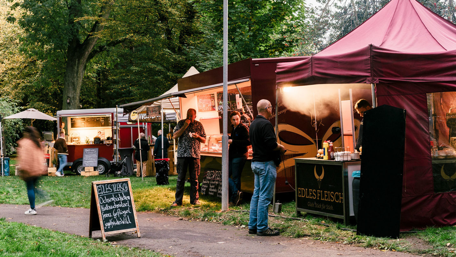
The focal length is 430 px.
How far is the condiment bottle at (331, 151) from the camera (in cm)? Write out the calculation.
Endpoints: (330, 141), (331, 159)
Real size: about 31.1 cm
Apparent size = sqrt((331 - 330)^2 + (159 - 141)^2) = 18 px
Depth = focal length * real size / apparent size = 430 * 31.1 / 18 = 742.9 cm
